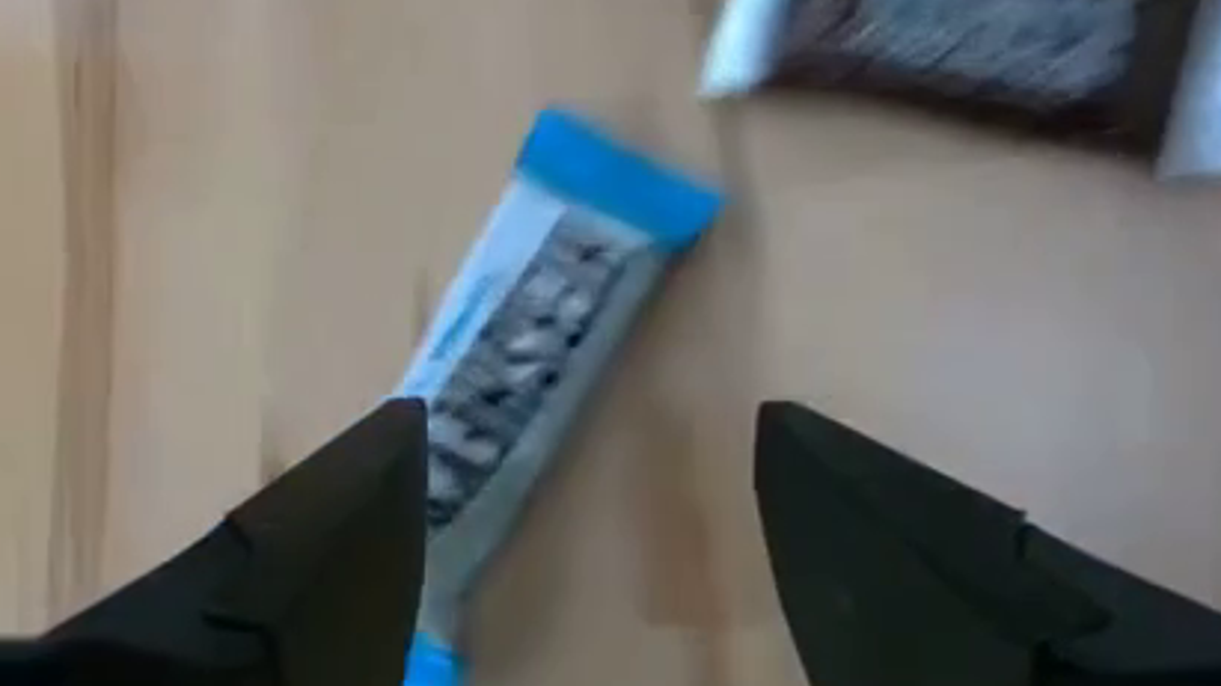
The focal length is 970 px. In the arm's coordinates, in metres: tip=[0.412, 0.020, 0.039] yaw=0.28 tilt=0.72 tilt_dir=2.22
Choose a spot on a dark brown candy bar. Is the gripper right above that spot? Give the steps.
Dark brown candy bar: pixel (1136, 51)
Spot straight below the gripper: (656, 478)
Gap right in the picture ≈ 0.072 m
Gap up in the picture ≈ 0.053 m
Picture right, in the arm's axes = (cos(yaw), sin(yaw)) = (cos(0.28), sin(0.28)) = (0.961, 0.276)
Picture up, in the arm's axes = (-sin(yaw), cos(yaw)) = (-0.276, 0.961)
Move = gap right · picture right + gap up · picture up = 0.072 · (0.961, 0.276) + 0.053 · (-0.276, 0.961) = (0.055, 0.071) m
Target = tip + move = (0.412, 0.020) + (0.055, 0.071) = (0.467, 0.091) m
Length of the move = √(0.055² + 0.071²) = 0.090 m
Lined up (within 0.02 m)? 0.090 ≥ 0.02, so no
